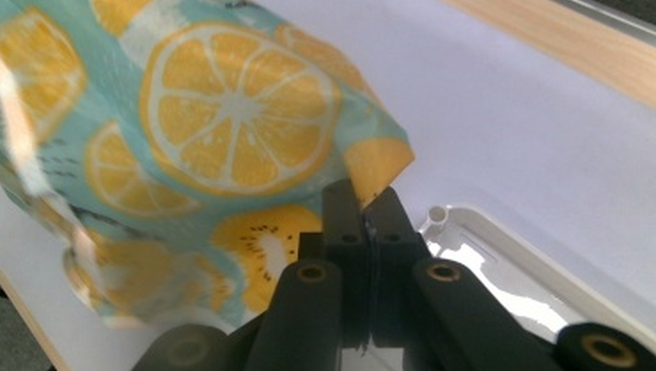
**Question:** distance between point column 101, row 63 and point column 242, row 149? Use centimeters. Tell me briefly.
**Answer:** roughly 4.8 centimetres

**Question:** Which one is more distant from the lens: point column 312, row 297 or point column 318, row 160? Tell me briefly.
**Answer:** Probably point column 318, row 160.

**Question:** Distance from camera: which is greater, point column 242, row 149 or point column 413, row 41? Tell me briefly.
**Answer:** Probably point column 413, row 41.

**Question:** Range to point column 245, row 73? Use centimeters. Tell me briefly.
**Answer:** Approximately 10.2 centimetres.

